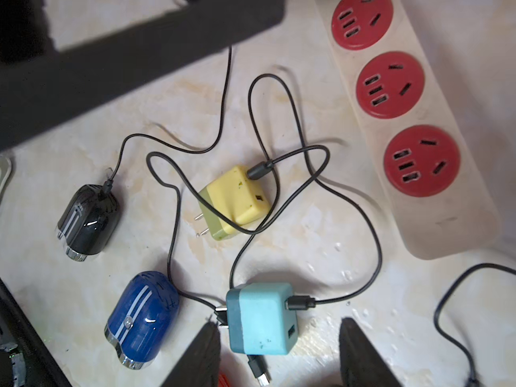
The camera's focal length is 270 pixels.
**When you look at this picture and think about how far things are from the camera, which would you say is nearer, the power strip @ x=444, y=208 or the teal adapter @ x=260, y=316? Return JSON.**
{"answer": "power strip"}

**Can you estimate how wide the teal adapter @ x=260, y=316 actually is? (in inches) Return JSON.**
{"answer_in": 2.0}

